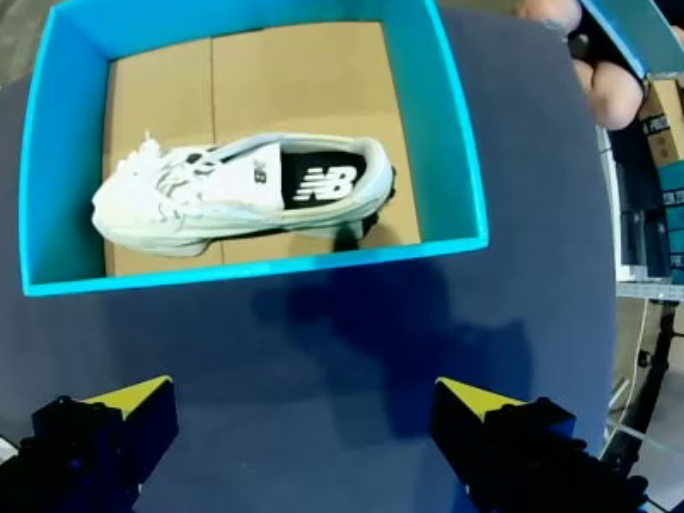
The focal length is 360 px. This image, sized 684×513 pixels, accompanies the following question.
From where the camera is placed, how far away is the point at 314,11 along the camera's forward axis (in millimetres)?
348

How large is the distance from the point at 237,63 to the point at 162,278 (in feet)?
0.918

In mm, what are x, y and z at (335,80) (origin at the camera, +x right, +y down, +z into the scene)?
(-4, -200, 376)

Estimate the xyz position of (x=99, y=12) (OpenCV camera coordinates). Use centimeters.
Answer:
(-24.7, -26.1, 24.8)

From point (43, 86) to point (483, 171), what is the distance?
0.483 m

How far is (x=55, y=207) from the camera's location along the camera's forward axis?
255mm

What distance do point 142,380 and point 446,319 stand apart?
354 millimetres

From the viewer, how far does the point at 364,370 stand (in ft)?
1.236

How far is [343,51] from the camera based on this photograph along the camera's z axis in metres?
0.377

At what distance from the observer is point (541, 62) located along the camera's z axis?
414 millimetres

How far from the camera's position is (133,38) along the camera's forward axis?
315mm

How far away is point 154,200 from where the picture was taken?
274mm

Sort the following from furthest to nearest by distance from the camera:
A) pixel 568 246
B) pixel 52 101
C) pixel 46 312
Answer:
pixel 568 246 → pixel 46 312 → pixel 52 101

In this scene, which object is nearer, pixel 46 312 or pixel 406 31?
pixel 406 31

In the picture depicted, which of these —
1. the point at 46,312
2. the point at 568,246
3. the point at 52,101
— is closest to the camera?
the point at 52,101

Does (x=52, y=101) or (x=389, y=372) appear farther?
(x=389, y=372)

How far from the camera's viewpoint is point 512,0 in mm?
1241

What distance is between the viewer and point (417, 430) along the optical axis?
382 mm

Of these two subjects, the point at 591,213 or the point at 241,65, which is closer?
the point at 241,65

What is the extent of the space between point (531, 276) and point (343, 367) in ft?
0.824

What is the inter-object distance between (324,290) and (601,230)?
399mm

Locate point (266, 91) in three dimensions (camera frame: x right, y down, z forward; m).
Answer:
(-0.081, -0.187, 0.368)

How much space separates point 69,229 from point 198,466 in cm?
30.9
